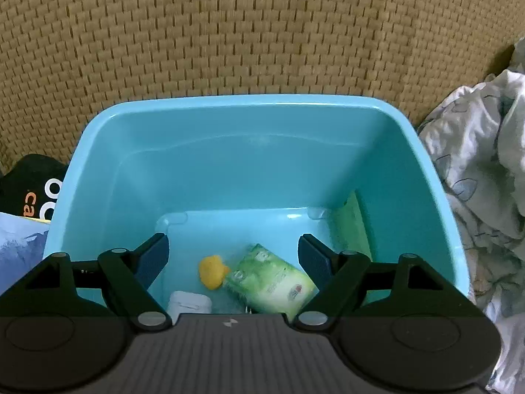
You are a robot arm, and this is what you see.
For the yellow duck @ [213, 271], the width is 0.031 m.
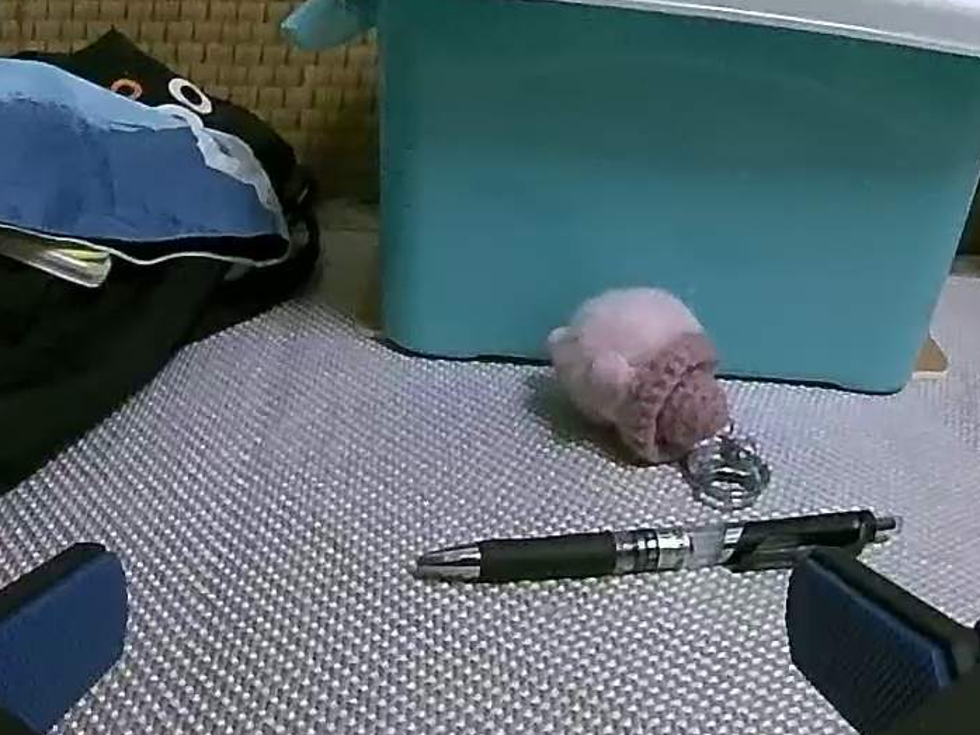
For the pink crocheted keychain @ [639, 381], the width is 0.041 m.
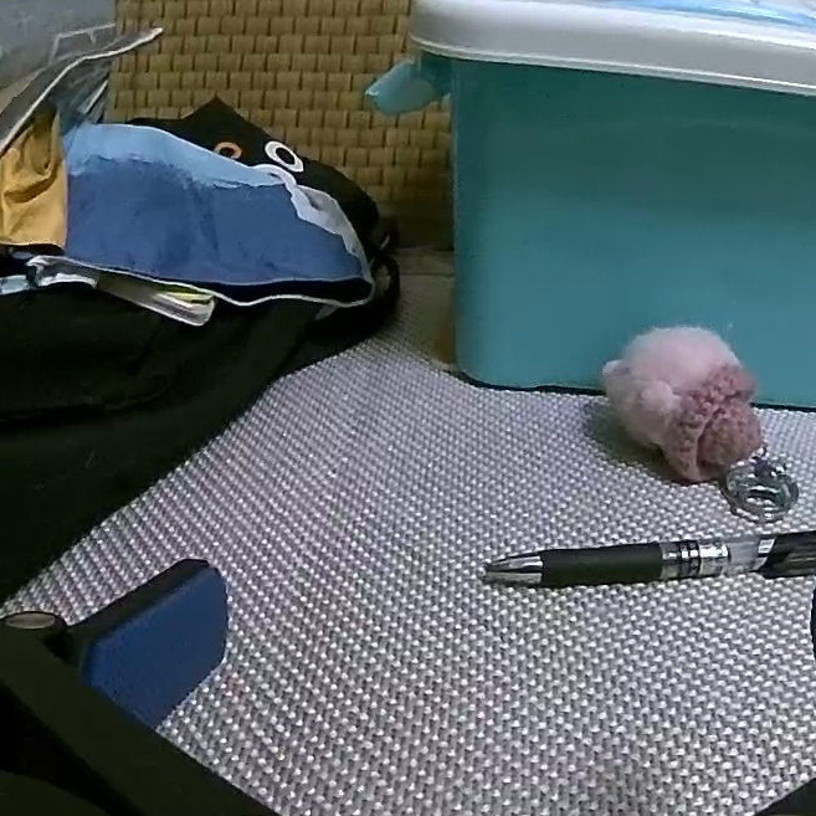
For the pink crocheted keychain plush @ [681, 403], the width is 0.043 m.
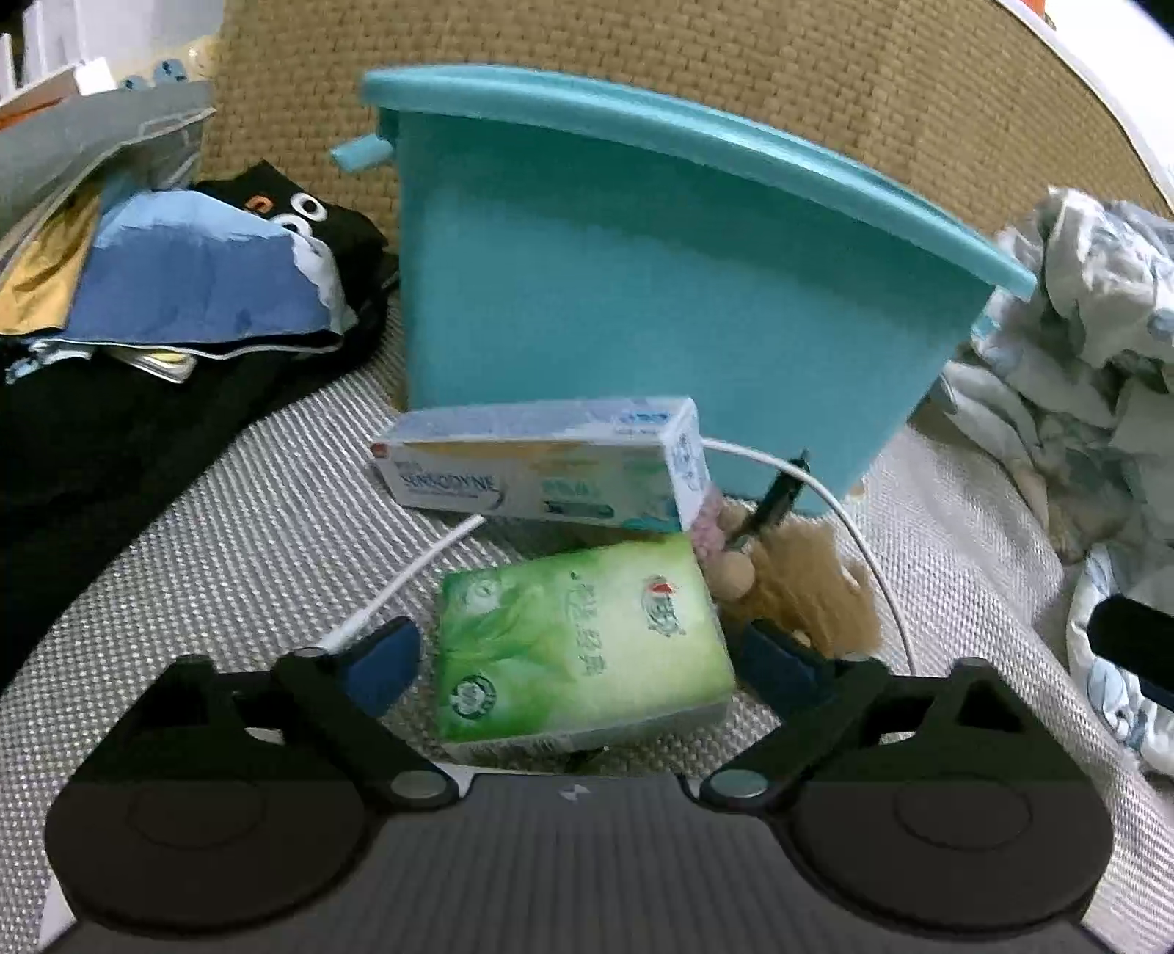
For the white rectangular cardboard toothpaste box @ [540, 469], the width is 0.037 m.
